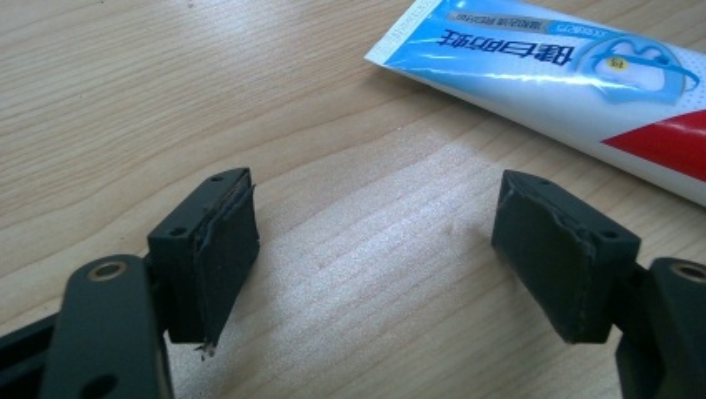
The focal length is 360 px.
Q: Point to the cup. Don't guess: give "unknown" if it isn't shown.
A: unknown
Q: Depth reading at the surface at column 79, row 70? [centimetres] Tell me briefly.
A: Close to 13.3 cm.
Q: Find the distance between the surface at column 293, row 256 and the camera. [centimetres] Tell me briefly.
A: Roughly 10.5 cm from the viewpoint.
